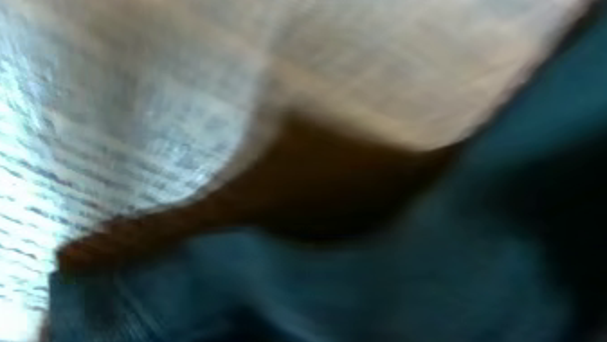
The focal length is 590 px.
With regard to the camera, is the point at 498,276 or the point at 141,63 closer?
the point at 141,63

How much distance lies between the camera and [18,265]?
0.095 meters

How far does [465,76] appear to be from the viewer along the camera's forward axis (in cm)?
8.8

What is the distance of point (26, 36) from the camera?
0.072 metres

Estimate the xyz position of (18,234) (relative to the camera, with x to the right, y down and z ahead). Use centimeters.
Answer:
(-4.7, 1.1, 9.1)

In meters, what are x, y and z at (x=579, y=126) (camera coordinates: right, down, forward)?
(0.039, -0.006, 0.093)

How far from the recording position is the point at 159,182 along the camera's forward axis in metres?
0.089

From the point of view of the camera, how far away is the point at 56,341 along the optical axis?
0.103 metres

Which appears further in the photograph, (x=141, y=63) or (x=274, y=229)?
(x=274, y=229)

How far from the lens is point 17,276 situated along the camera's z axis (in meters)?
0.096

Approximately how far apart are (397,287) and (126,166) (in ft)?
0.162

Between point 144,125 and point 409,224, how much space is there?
46mm

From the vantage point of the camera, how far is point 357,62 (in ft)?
0.273

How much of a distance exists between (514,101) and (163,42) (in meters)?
0.051

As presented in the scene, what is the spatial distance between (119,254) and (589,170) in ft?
0.250

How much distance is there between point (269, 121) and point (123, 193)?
0.084ft

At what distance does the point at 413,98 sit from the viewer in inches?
3.48

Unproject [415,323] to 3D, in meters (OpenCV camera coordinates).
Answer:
(0.019, 0.026, 0.105)

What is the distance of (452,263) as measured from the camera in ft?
0.331
